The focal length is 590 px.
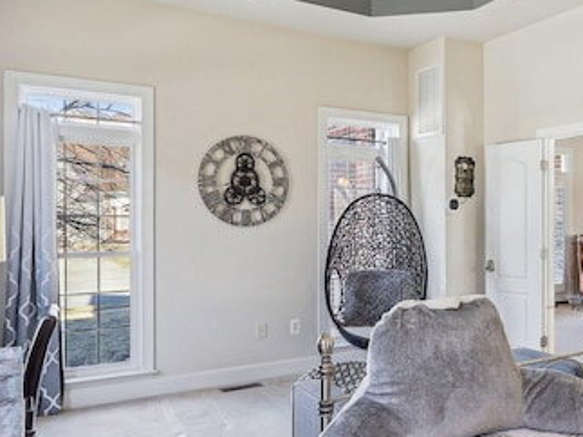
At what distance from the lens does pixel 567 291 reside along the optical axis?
8677 mm

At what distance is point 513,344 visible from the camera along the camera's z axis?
4.92m

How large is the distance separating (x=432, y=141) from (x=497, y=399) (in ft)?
12.3

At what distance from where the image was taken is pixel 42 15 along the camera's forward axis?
4.42 metres

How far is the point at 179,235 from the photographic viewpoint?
478cm

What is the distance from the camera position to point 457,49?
5193mm

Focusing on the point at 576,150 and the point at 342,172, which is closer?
the point at 342,172

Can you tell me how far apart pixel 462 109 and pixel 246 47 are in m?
1.94

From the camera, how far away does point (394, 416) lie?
5.78 feet

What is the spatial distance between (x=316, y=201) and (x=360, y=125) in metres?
0.93

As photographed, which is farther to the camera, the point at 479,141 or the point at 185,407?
the point at 479,141

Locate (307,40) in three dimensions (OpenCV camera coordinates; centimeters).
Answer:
(16, -155, 526)

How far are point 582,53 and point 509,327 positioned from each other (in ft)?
7.63

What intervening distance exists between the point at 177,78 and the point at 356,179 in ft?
5.96

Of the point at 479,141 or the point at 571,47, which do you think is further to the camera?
the point at 479,141

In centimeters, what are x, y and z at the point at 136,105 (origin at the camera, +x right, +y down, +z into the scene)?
(-115, -85, 476)

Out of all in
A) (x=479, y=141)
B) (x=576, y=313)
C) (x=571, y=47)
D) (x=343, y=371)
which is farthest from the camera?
(x=576, y=313)

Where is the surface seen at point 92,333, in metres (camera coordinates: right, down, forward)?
(-1.45, 0.86, 4.68)

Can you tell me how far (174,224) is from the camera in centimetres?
477

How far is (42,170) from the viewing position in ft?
14.3

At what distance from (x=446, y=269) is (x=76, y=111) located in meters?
3.19

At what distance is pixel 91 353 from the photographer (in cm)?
466

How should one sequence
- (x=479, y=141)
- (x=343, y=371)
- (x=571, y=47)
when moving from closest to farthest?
1. (x=343, y=371)
2. (x=571, y=47)
3. (x=479, y=141)
